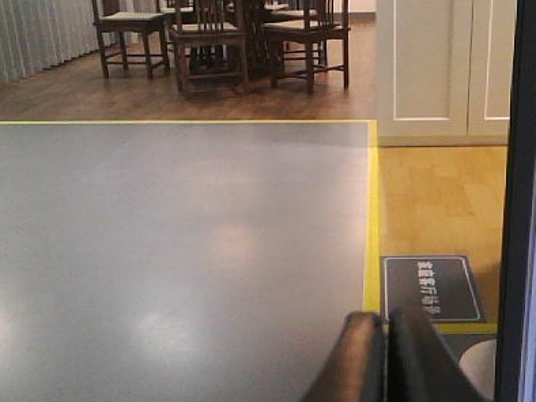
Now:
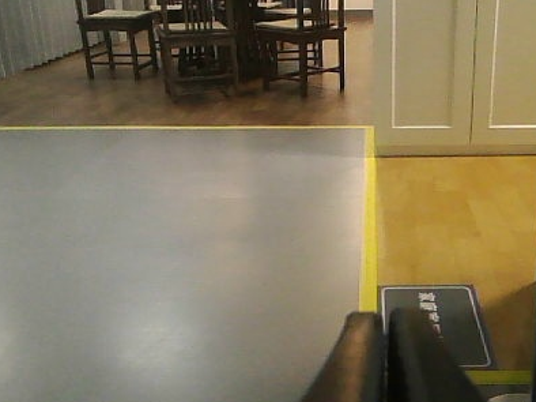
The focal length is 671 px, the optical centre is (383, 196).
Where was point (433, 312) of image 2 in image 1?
[430, 278]
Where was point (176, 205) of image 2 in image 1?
[194, 189]
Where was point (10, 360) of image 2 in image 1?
[55, 316]
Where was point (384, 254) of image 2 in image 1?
[385, 230]
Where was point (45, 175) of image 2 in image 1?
[71, 163]
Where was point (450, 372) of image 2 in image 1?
on the gripper
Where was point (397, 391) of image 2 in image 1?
on the gripper
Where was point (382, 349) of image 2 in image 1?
on the gripper
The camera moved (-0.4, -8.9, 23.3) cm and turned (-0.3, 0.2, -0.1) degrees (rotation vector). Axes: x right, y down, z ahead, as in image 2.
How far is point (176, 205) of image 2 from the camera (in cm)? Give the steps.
Same point in image 1: (194, 189)
Lens distortion: small
Corrected for the turn = (194, 189) rotated by (0.3, -0.2, 0.1) degrees = (191, 185)
Shift in y = 185 - 205 = -20 px
Pixels from centre = 185 - 196 = -11 px
Depth = (focal length × move down - pixels from centre × move ahead) / shift = (671 × (-8.9) - (-11) × 23.3) / (-20) = (-5971.9 - (-256.3)) / (-20) = -5715.6 / (-20) = 285.8 cm
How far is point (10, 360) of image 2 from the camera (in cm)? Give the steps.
Same point in image 1: (55, 316)
Lens distortion: small
Corrected for the turn = (55, 316) rotated by (0.3, -0.2, 0.1) degrees = (52, 312)
Shift in y = 312 - 360 = -48 px
Pixels from centre = 312 - 196 = 116 px
Depth = (focal length × move down - pixels from centre × move ahead) / shift = (671 × (-8.9) - 116 × 23.3) / (-48) = (-5971.9 - 2702.8) / (-48) = -8674.7 / (-48) = 180.7 cm
